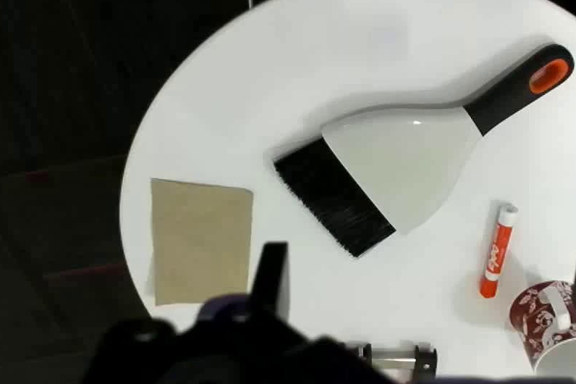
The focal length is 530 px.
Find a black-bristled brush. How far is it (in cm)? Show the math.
Position in the image: (373, 175)
Edge pixels: (307, 207), (563, 81)
Span in pixels = √((563 - 307)² + (207 - 81)²) = 285 px
Actual span ≈ 26.5 cm
Depth = focal length · actual span / span in pixels = 530 · 26.5 / 285 = 49.3 cm
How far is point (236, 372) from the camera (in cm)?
11.0
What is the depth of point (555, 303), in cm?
57.5
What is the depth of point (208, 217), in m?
0.576
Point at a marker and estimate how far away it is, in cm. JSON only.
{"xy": [508, 215], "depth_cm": 56.1}
